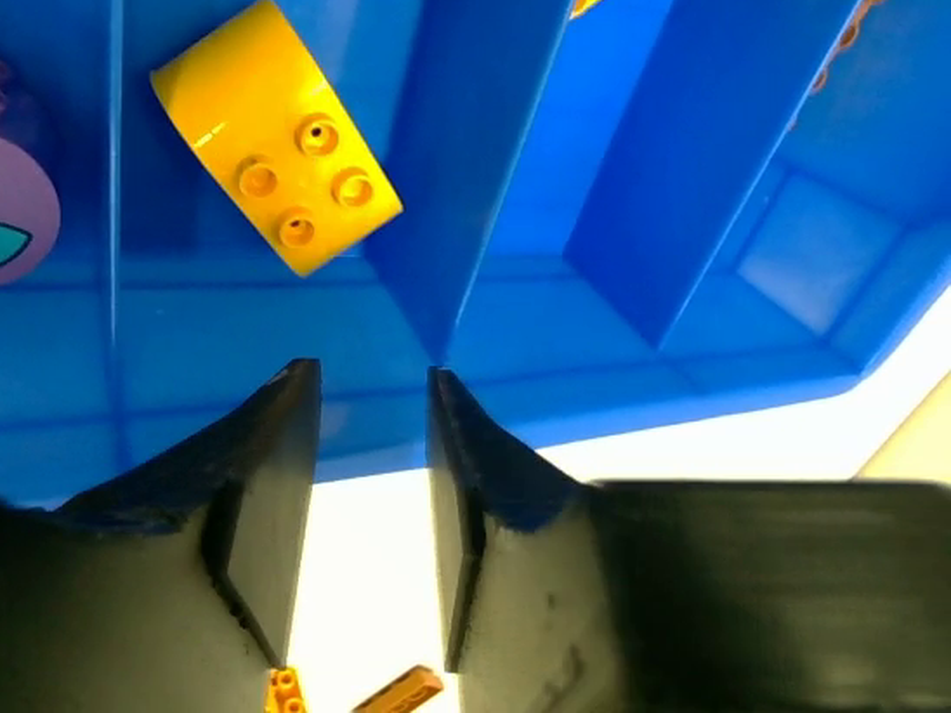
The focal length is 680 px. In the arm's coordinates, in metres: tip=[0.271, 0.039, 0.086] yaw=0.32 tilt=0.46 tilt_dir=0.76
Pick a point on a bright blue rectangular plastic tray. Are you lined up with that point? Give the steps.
Bright blue rectangular plastic tray: at (622, 248)
Spot straight below the gripper: (275, 215)
Error right in the picture ~ 0.111 m
Error up in the picture ~ -0.025 m
Picture right, in the arm's axes = (cos(yaw), sin(yaw)) = (cos(0.32), sin(0.32)) = (0.949, 0.315)
Picture up, in the arm's axes = (-sin(yaw), cos(yaw)) = (-0.315, 0.949)
Move = error right * picture right + error up * picture up = 0.111 * (0.949, 0.315) + (-0.025) * (-0.315, 0.949) = (0.113, 0.011) m
Goal = tip + move = (0.271, 0.039) + (0.113, 0.011) = (0.384, 0.050) m
Length of the move = sqrt(0.113**2 + 0.011**2) = 0.114 m
Lined up (within 0.02 m)? 0.114 >= 0.02, so no
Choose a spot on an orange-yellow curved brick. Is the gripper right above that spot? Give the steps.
Orange-yellow curved brick: at (247, 96)
Spot straight below the gripper: (275, 215)
Error right in the picture ~ -0.010 m
Error up in the picture ~ 0.052 m
Picture right, in the arm's axes = (cos(yaw), sin(yaw)) = (cos(0.32), sin(0.32)) = (0.949, 0.315)
Picture up, in the arm's axes = (-sin(yaw), cos(yaw)) = (-0.315, 0.949)
Move = error right * picture right + error up * picture up = -0.010 * (0.949, 0.315) + 0.052 * (-0.315, 0.949) = (-0.026, 0.046) m
Goal = tip + move = (0.271, 0.039) + (-0.026, 0.046) = (0.245, 0.085) m
Length of the move = sqrt((-0.026)**2 + 0.046**2) = 0.053 m
Lined up (within 0.02 m)? 0.053 >= 0.02, so no
